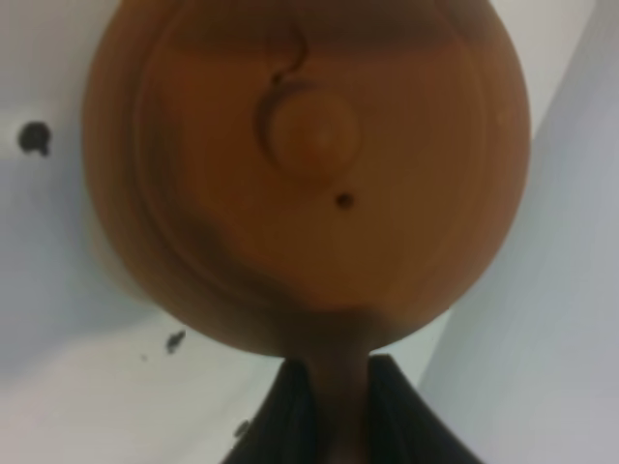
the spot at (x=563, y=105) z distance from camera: 42 centimeters
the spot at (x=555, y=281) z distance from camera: 45 centimeters
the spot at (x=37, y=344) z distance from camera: 20 centimeters
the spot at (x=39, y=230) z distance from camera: 18 centimeters
